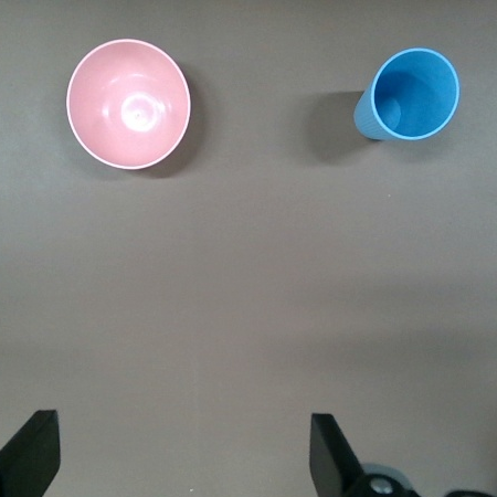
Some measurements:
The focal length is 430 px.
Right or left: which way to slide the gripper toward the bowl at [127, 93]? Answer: Left.
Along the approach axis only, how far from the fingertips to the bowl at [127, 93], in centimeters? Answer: About 36.1 cm.
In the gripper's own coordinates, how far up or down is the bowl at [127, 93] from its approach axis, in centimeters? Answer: Up: 22.2 cm.
